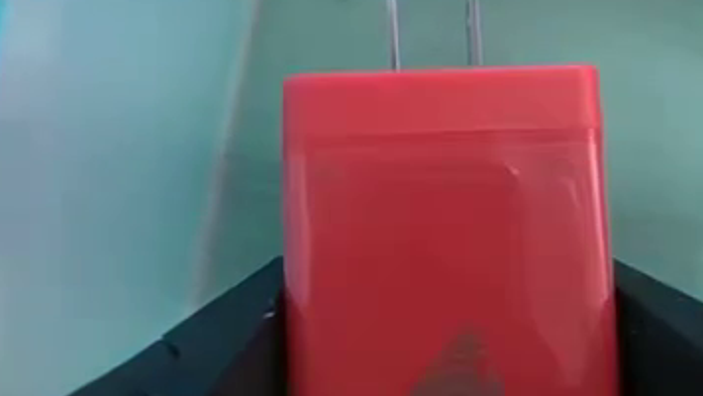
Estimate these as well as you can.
Operator: So how far away from us is the point at (373, 36) in this picture, in millimeters?
Robot: 127
Operator: What's the distance from my viewpoint to the point at (575, 331), in millimeters?
Robot: 81
Operator: Could you estimate how far the point at (599, 371) is from the camera, in millimeters?
Robot: 80
Operator: depth of the point at (692, 230)
(Unit: millimeters)
Robot: 122
Operator: What's the distance to the point at (502, 309) from the camera position, in millimeters?
Robot: 81
Operator: Depth reading at the point at (702, 377), in millimeters?
Robot: 69
